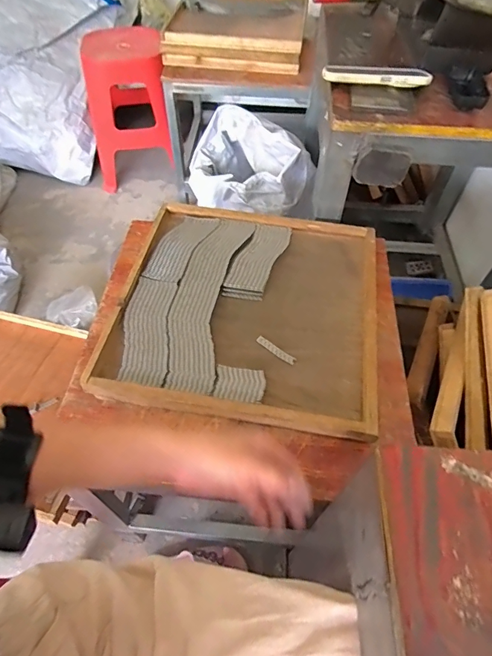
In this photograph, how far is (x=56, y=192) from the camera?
1710 mm

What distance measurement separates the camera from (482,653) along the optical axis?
25.6 cm

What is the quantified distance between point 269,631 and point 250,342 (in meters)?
0.358

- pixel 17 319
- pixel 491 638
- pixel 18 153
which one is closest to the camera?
pixel 491 638

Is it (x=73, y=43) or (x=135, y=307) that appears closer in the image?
(x=135, y=307)

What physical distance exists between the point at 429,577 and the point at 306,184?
91.9 centimetres

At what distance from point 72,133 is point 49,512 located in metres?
1.433

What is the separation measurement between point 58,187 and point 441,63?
1.516 m

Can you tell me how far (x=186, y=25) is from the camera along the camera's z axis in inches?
49.36

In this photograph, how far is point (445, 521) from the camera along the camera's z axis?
0.981 feet

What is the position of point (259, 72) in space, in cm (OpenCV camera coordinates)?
(4.0, -74.9, 121.0)

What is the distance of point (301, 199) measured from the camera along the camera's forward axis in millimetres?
1023

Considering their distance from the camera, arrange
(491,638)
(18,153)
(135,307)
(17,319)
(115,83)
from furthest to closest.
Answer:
(18,153)
(115,83)
(17,319)
(135,307)
(491,638)

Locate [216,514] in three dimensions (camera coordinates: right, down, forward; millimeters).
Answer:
(-71, 445, 990)

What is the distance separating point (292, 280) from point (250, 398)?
24.9 cm

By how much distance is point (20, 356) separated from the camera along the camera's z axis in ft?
3.226

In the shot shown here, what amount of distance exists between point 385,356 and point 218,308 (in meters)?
0.275

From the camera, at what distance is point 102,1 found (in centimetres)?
161.3

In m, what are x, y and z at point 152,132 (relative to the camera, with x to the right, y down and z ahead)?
(-0.352, -0.739, 1.562)

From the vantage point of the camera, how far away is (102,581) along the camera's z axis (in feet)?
1.407

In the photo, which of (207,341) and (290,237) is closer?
(207,341)

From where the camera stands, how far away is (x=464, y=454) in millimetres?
329

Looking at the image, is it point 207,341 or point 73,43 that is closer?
point 207,341
